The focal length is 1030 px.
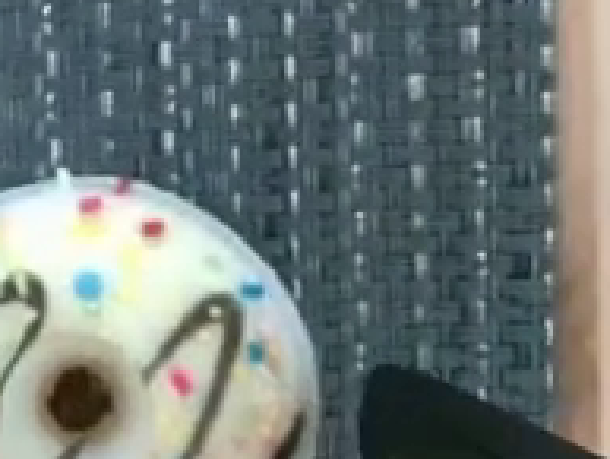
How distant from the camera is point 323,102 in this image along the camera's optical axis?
124 mm

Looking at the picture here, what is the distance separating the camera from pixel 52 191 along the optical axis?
0.105 metres

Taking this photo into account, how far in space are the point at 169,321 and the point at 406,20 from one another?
0.047 m

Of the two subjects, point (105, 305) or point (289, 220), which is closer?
point (105, 305)

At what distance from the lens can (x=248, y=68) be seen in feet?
0.401

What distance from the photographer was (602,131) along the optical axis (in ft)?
0.422

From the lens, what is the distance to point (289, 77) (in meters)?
0.123

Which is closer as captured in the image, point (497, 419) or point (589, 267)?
point (497, 419)

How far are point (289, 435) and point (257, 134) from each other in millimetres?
36

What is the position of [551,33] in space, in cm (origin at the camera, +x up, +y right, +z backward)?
(2.2, 2.7, -12.7)

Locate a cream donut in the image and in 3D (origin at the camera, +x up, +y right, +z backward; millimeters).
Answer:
(86, 397), at (-17, -22, -102)

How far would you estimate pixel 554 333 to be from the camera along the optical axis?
0.129m

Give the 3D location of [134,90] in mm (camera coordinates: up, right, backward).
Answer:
(16, -20, -120)

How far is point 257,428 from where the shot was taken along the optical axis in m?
0.105

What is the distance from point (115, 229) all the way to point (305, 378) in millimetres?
25

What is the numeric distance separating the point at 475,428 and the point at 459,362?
0.033m

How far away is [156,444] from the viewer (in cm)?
10.3
